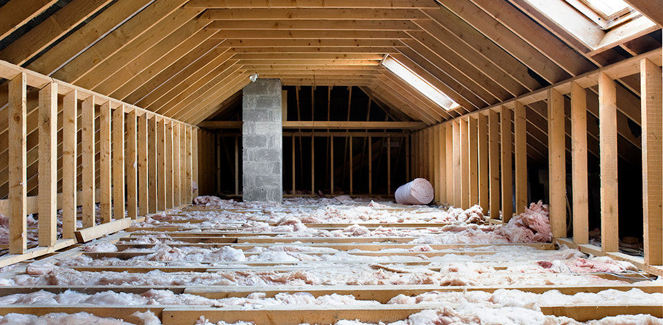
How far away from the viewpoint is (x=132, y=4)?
4316mm

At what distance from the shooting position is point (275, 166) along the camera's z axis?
9.58 m

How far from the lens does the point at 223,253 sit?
405 centimetres

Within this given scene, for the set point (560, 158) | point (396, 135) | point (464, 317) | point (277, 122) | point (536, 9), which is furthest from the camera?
point (396, 135)

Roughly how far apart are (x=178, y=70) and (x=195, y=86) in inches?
41.7

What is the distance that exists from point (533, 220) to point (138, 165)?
5609 millimetres

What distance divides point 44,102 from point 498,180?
5.34 meters

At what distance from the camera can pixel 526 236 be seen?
15.8ft

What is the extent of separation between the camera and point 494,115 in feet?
20.9

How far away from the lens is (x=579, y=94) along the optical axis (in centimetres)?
432

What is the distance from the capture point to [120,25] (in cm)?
463

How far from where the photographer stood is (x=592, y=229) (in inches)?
228

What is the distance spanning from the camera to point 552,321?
2363 millimetres

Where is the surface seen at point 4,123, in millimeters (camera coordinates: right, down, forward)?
(-3118, -372, 4539)

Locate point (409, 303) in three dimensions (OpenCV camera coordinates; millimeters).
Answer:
(450, 815, 2760)

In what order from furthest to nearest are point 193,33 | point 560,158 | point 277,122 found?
point 277,122 → point 193,33 → point 560,158

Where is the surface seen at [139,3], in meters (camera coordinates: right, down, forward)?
(-1.75, -1.45, 4.33)

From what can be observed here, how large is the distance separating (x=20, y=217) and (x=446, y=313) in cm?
343

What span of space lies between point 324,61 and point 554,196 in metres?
4.34

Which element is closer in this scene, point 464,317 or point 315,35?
point 464,317

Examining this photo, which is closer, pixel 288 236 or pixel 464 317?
pixel 464 317

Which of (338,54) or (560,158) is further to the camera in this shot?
(338,54)

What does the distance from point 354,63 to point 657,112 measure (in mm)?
5178
